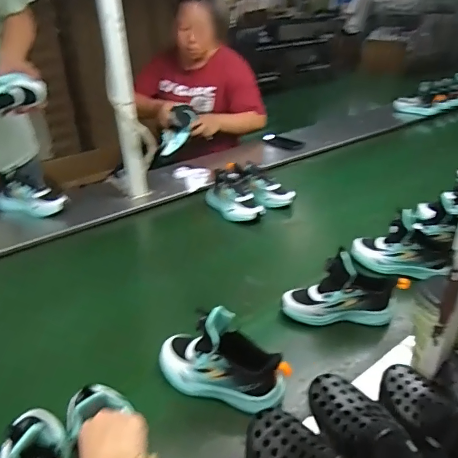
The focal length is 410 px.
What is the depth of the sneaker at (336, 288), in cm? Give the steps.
Edges: (281, 296), (392, 296)
Physical size across the view ≈ 21.1 cm
Apparent size = 392 − 281 = 111 px
Depth = focal length × physical size / apparent size = 410 × 21.1 / 111 = 77.9 cm
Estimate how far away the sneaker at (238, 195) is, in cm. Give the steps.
Edges: (214, 171), (263, 213)
Physical size across the view ≈ 19.0 cm
Apparent size = √((263 − 214)² + (213 − 171)²) = 65 px
Depth = focal length × physical size / apparent size = 410 × 19.0 / 65 = 119.8 cm
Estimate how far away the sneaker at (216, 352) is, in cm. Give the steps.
Edges: (179, 334), (267, 408)
Physical size across the view ≈ 18.1 cm
Apparent size = √((267 − 179)² + (408 − 334)²) = 115 px
Depth = focal length × physical size / apparent size = 410 × 18.1 / 115 = 64.5 cm
